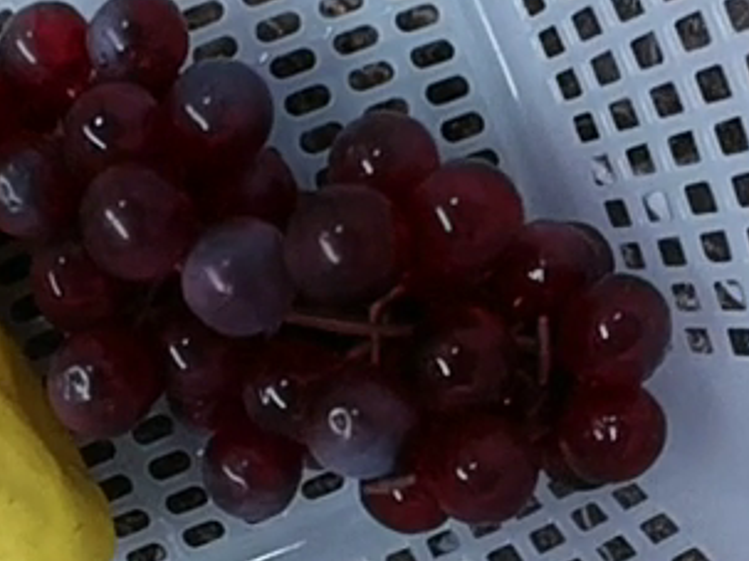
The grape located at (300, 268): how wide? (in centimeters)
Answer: Roughly 1.9 cm
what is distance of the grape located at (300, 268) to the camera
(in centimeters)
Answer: Roughly 13.6 cm
